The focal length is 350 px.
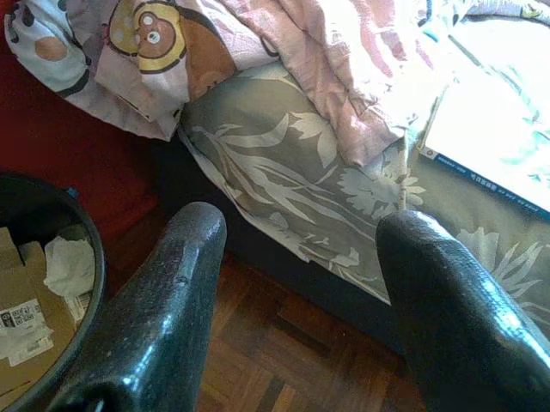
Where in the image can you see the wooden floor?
[284, 361]

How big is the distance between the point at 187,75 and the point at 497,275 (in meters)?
0.418

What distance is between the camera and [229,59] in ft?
1.262

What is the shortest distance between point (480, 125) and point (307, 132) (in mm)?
217

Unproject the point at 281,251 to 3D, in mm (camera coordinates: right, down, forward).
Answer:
(9, 81, 606)

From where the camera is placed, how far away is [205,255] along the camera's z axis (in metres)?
0.077

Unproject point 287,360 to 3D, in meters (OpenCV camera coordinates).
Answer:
(0.022, 0.294, 0.659)

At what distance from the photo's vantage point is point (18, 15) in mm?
373

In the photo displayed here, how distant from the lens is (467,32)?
58.5cm

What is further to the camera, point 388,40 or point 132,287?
point 388,40

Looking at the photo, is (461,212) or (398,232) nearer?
(398,232)

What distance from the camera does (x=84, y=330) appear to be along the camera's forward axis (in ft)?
1.191

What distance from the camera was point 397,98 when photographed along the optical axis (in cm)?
38.6

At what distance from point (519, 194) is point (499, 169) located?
0.035 m

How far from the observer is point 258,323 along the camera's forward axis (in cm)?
68.7

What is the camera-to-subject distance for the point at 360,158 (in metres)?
0.376

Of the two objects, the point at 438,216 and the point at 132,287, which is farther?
the point at 438,216

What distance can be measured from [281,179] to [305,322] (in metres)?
0.363
